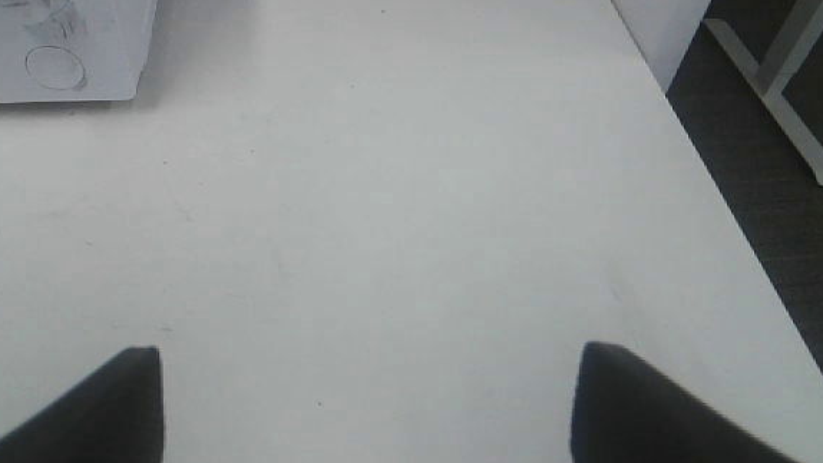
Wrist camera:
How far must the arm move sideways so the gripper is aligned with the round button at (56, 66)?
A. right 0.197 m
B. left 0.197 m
B
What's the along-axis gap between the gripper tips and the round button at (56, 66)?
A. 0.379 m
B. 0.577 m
A
